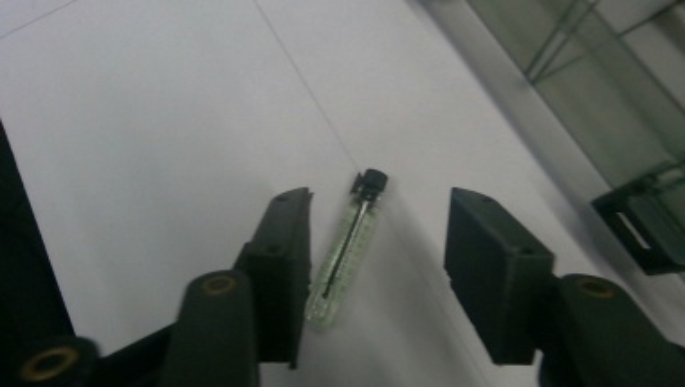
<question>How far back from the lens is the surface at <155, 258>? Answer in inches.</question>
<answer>Its depth is about 5.3 in.</answer>
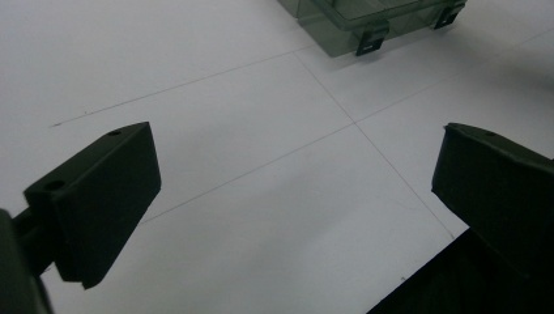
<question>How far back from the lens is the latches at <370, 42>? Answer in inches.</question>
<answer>Its depth is about 10.2 in.</answer>
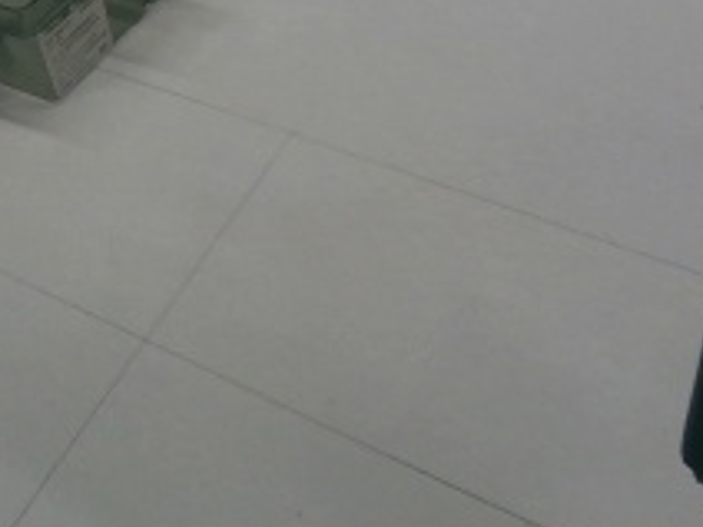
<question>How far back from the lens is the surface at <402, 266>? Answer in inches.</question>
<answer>Its depth is about 8.8 in.</answer>
